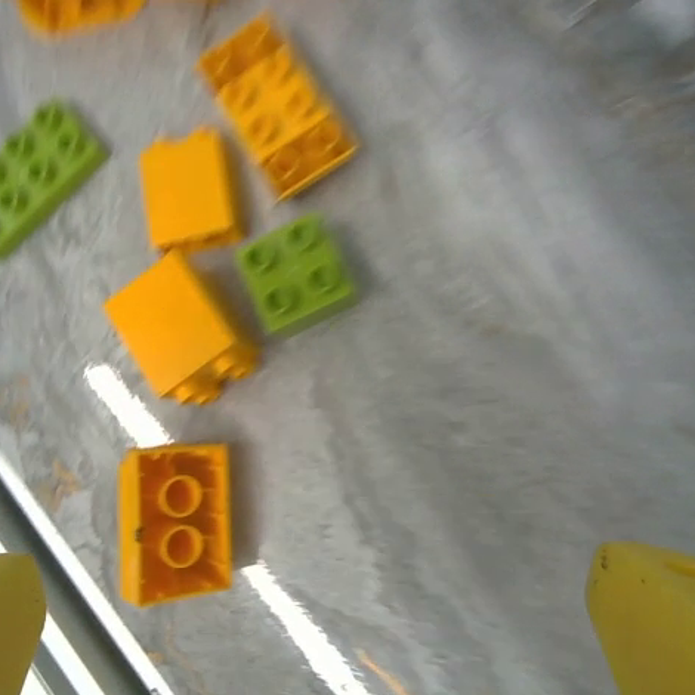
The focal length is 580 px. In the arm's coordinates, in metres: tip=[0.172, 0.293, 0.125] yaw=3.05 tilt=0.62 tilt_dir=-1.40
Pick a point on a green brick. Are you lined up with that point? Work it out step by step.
Green brick: pixel (48, 158)
Going straight down, the gripper lands at: (373, 505)
Error right in the image ≈ -0.122 m
Error up in the image ≈ 0.135 m
Image right, in the arm's axes = (cos(yaw), sin(yaw)) = (cos(3.05), sin(3.05)) = (-0.996, 0.091)
Image up, in the arm's axes = (-sin(yaw), cos(yaw)) = (-0.091, -0.996)
Move = error right × image right + error up × image up = -0.122 × (-0.996, 0.091) + 0.135 × (-0.091, -0.996) = (0.109, -0.146) m
Goal = tip + move = (0.172, 0.293) + (0.109, -0.146) = (0.281, 0.147) m
Length of the move = √(0.109² + (-0.146)²) = 0.182 m
Lined up (within 0.02 m)? 0.182 ≥ 0.02, so no
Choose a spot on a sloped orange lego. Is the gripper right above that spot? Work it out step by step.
Sloped orange lego: pixel (292, 129)
Going straight down, the gripper lands at: (373, 505)
Error right in the image ≈ -0.021 m
Error up in the image ≈ 0.129 m
Image right, in the arm's axes = (cos(yaw), sin(yaw)) = (cos(3.05), sin(3.05)) = (-0.996, 0.091)
Image up, in the arm's axes = (-sin(yaw), cos(yaw)) = (-0.091, -0.996)
Move = error right × image right + error up × image up = -0.021 × (-0.996, 0.091) + 0.129 × (-0.091, -0.996) = (0.009, -0.130) m
Goal = tip + move = (0.172, 0.293) + (0.009, -0.130) = (0.181, 0.163) m
Length of the move = √(0.009² + (-0.130)²) = 0.130 m
Lined up (within 0.02 m)? 0.130 ≥ 0.02, so no
